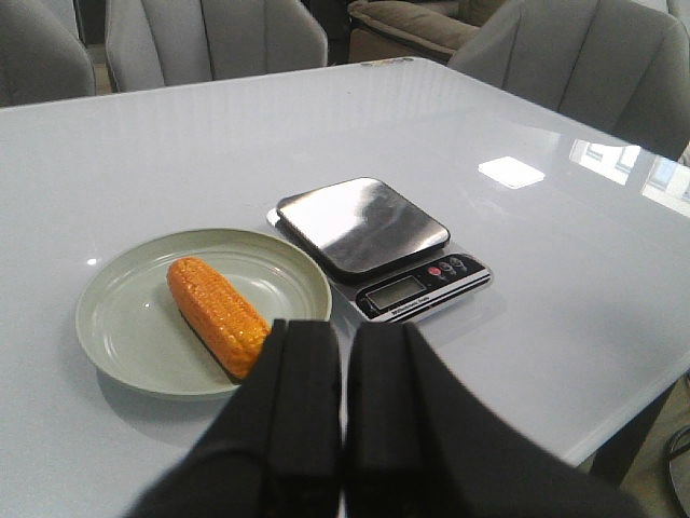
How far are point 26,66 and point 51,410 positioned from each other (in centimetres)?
80.6

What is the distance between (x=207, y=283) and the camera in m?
0.418

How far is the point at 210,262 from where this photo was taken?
49.8 centimetres

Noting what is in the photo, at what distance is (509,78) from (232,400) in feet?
3.852

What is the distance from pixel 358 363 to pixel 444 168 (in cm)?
65.3

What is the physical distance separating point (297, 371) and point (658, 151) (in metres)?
1.108

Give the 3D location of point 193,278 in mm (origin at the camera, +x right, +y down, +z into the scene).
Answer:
(-122, 35, 422)

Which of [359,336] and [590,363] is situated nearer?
[359,336]

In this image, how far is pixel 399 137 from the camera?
2.627ft

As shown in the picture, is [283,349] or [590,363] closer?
[283,349]

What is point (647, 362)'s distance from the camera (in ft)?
1.511

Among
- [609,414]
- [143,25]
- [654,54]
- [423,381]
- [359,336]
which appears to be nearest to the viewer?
[423,381]

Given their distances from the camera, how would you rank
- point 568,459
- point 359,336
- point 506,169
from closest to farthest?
1. point 359,336
2. point 568,459
3. point 506,169

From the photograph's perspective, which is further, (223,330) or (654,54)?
(654,54)

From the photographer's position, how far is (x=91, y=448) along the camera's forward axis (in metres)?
0.345

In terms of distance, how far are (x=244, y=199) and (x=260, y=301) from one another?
7.44 inches

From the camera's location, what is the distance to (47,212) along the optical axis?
561mm

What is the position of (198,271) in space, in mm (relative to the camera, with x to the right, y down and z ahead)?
(-119, 30, 430)

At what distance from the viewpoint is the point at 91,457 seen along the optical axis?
0.341m

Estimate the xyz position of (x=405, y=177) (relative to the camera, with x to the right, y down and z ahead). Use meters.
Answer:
(0.079, -0.076, 0.696)

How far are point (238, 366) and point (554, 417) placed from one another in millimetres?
239

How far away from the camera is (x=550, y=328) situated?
1.582ft

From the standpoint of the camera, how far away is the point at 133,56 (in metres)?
1.038
